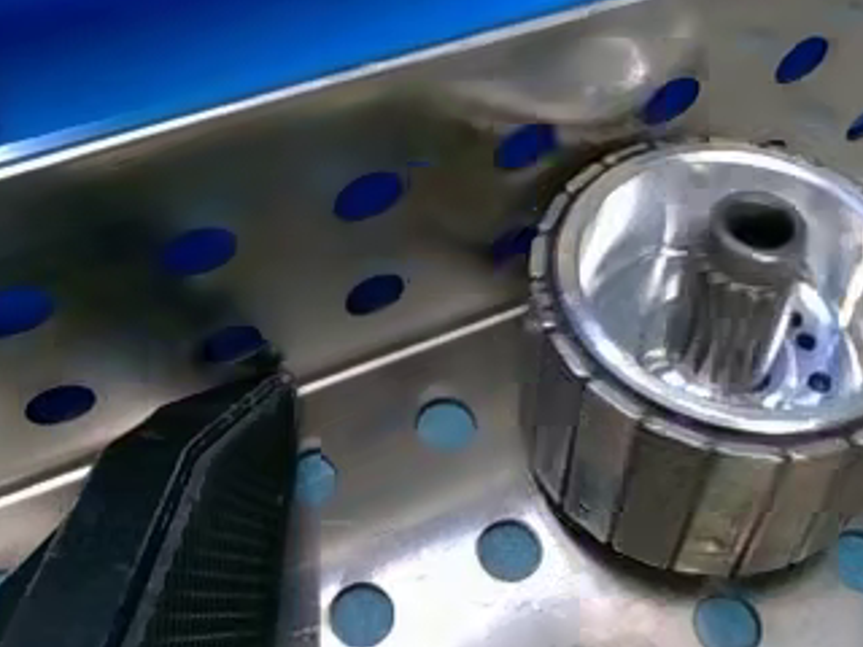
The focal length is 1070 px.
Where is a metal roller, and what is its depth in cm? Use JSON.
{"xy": [737, 316], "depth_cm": 8.8}
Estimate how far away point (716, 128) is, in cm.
10.8
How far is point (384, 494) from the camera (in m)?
0.106
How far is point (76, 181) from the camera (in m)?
0.075
